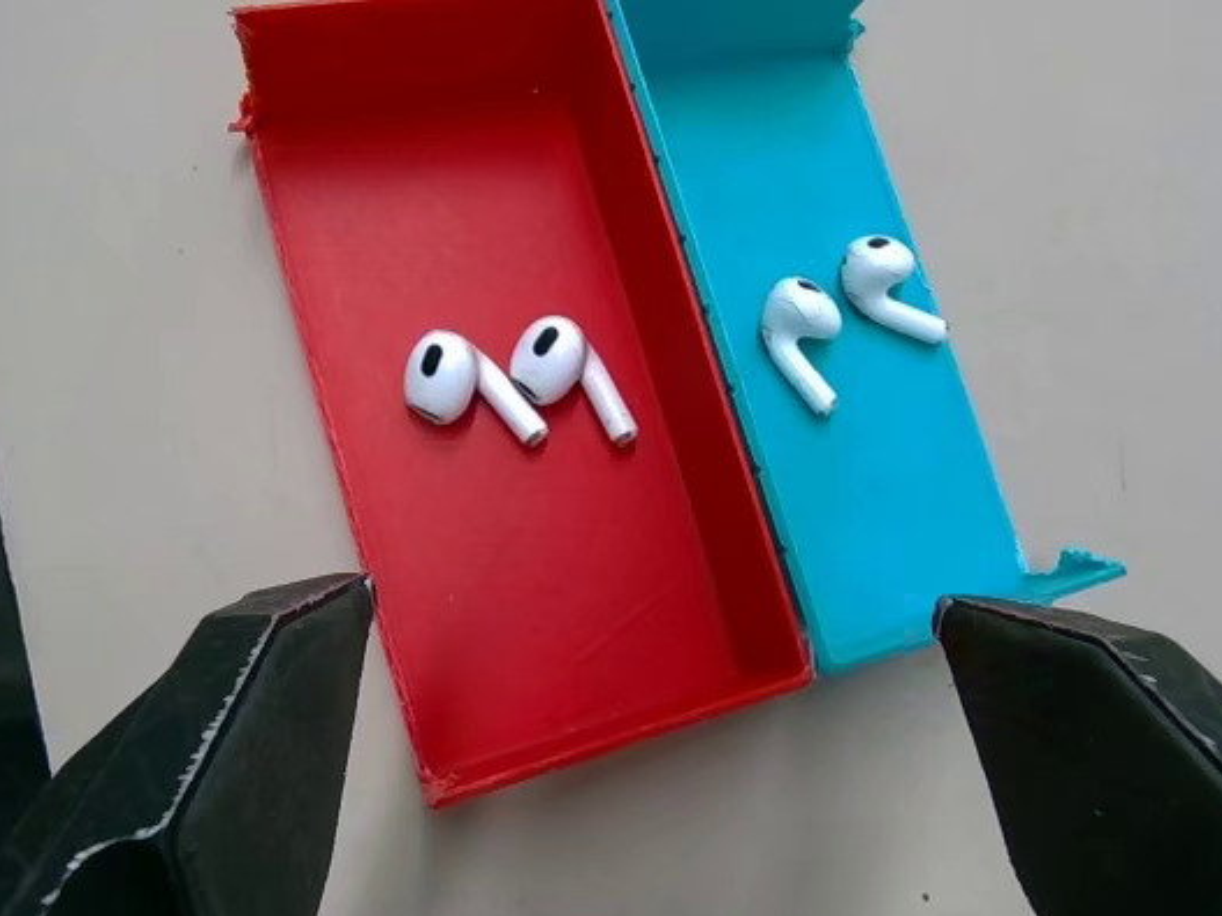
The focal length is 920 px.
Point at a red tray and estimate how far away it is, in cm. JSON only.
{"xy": [585, 601], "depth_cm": 18.7}
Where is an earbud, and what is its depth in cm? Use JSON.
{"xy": [877, 260], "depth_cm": 20.5}
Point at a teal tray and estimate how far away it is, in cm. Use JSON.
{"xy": [889, 511], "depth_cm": 20.5}
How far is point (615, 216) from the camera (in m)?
0.198
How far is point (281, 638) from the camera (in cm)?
7.4
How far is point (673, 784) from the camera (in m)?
0.185
